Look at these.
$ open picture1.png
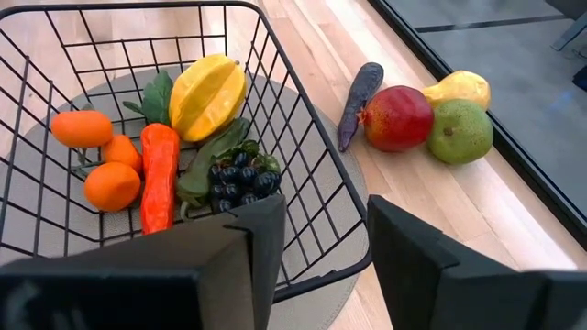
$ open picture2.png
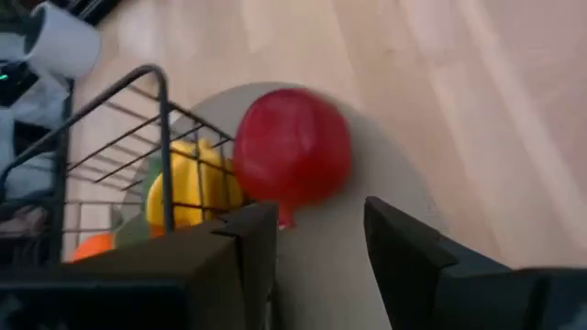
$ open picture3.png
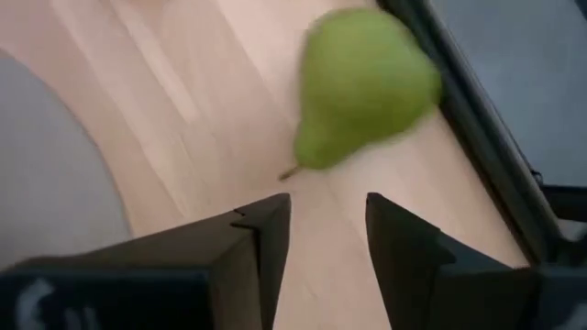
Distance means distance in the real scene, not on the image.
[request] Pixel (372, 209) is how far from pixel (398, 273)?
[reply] 2.5 cm
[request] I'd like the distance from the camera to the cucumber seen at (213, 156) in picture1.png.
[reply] 27.6 cm
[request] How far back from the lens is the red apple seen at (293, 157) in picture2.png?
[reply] 18.1 cm
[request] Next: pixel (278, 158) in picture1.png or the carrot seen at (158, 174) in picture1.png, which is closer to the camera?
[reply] The carrot seen at (158, 174) in picture1.png
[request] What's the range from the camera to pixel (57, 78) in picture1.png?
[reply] 35.8 cm
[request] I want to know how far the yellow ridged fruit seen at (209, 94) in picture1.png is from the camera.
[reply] 29.7 cm
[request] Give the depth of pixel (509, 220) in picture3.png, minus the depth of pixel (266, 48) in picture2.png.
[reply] -6.8 cm
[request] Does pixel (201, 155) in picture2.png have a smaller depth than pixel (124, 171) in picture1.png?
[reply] Yes
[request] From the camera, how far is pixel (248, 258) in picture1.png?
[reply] 6.3 cm
